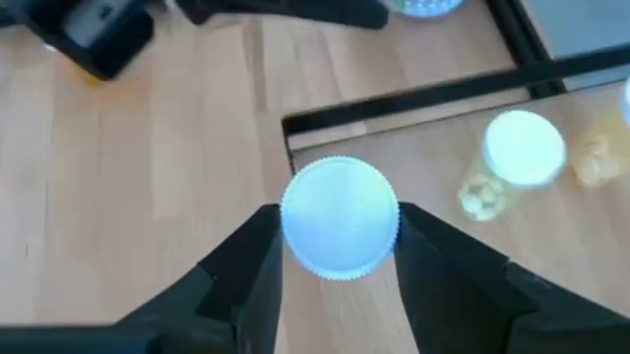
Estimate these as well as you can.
Prompt: For the point at (x=93, y=204) and the white cap at (x=337, y=219), which is farther from the camera?
Response: The point at (x=93, y=204) is farther.

Prompt: Checking: how far is the point at (x=93, y=204) from the white cap at (x=337, y=219)?
Response: Roughly 13.5 inches.

Prompt: Say which is nearer to the lens: the point at (x=140, y=61) or the point at (x=357, y=242).
Response: That would be the point at (x=357, y=242).

Prompt: Quick one: the point at (x=420, y=26) or the point at (x=63, y=277), which is farther out from the camera?
Response: It's the point at (x=420, y=26).

